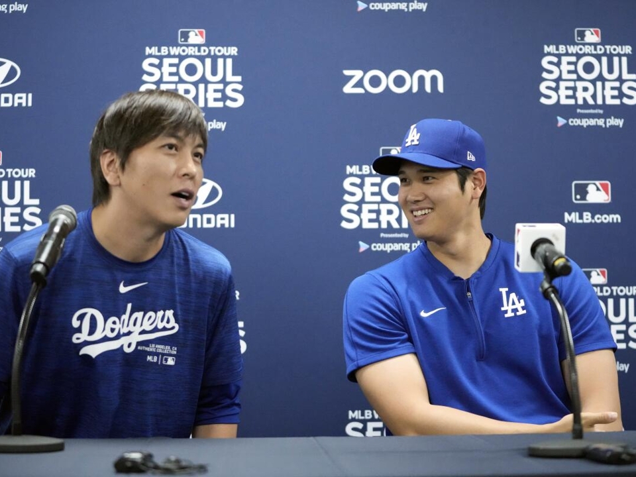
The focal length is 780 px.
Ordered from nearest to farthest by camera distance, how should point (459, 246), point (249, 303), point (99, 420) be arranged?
point (99, 420) < point (459, 246) < point (249, 303)

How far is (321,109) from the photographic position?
9.29ft

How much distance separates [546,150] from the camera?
286cm

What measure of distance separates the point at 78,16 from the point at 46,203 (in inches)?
27.2

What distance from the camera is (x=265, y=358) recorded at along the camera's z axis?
9.10 ft

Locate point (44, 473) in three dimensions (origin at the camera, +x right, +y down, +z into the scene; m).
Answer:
(-0.37, 0.32, 1.05)

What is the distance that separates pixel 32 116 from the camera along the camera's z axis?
280 centimetres

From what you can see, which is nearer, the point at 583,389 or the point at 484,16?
the point at 583,389

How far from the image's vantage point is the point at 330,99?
2.84m

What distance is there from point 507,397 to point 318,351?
102 centimetres

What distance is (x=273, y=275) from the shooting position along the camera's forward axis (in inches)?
110

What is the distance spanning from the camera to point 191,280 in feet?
5.71

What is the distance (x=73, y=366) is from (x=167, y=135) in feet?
1.74

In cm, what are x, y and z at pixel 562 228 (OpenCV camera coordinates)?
(44, -2, 140)

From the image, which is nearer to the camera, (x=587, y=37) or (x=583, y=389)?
(x=583, y=389)

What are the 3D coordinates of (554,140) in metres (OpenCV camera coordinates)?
(0.87, -0.36, 2.86)

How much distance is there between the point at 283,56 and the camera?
2840 millimetres

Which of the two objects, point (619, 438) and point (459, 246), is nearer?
point (619, 438)

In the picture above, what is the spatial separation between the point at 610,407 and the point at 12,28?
7.72 feet

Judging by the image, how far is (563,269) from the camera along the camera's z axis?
1299 mm

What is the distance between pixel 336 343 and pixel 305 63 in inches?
40.2

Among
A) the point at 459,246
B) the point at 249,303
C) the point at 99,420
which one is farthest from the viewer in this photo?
the point at 249,303

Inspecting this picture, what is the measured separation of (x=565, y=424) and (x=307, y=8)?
182 centimetres
